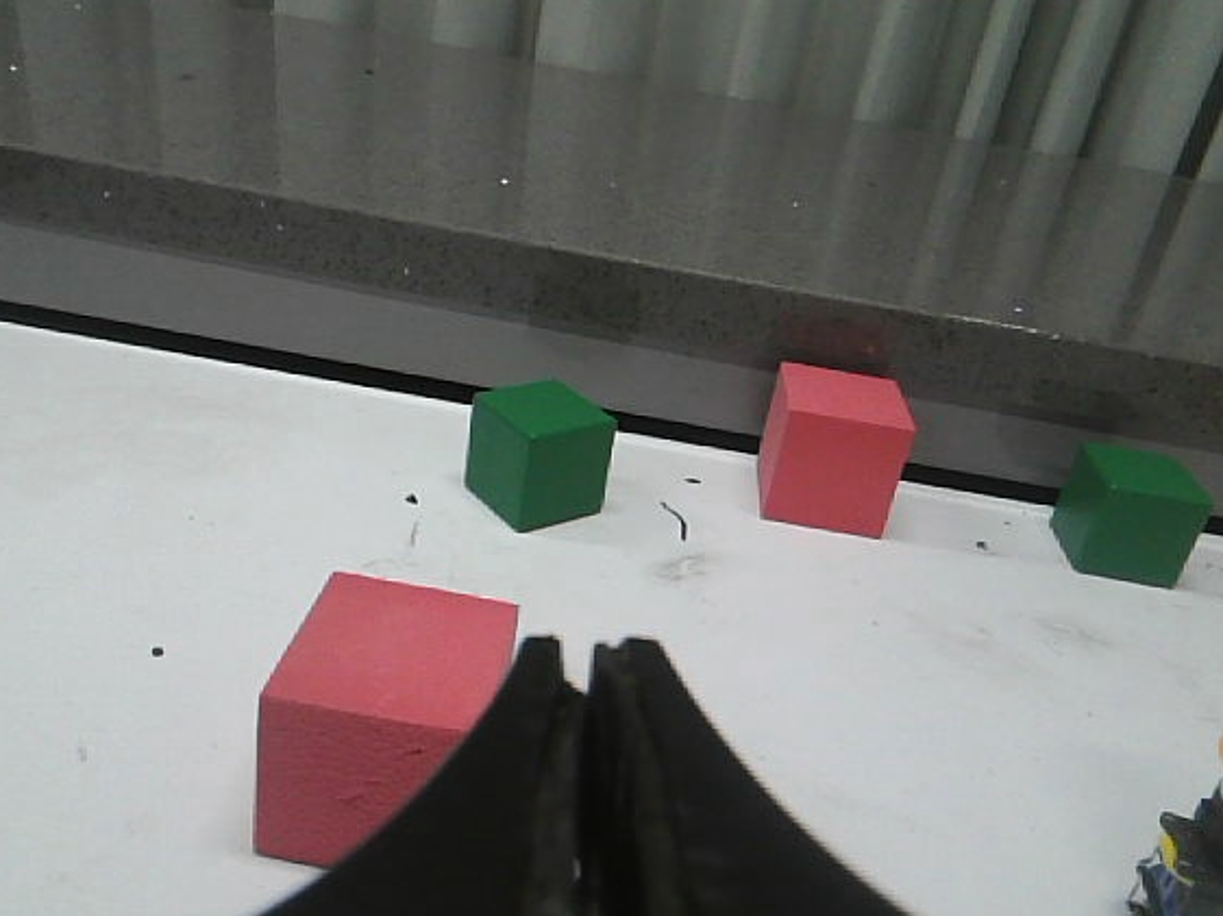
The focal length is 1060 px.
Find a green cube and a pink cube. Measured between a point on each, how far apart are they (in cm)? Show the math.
Green cube: pixel (540, 438), depth ≈ 45.6 cm
Pink cube: pixel (841, 427), depth ≈ 49.4 cm
Difference in the image plane ≈ 13.7 cm
Depth difference = 49.4 - 45.6 = 3.8 cm
Total distance = √(difference in the image plane² + depth difference²) = √(13.7² + 3.8²) = 14.2 cm
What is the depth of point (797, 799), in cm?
35.6
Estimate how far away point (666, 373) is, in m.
0.572
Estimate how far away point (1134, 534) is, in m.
0.510
